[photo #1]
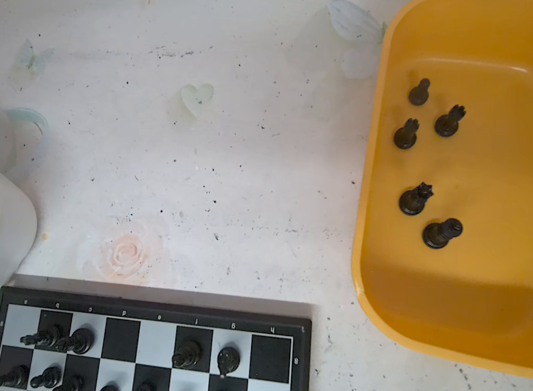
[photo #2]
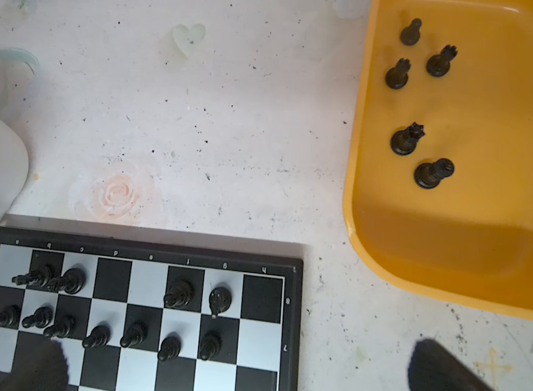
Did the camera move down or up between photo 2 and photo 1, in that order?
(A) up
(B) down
(A) up
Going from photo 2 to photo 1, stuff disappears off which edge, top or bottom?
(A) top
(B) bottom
(B) bottom
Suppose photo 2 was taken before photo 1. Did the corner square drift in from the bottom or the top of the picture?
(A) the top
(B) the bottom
(A) the top
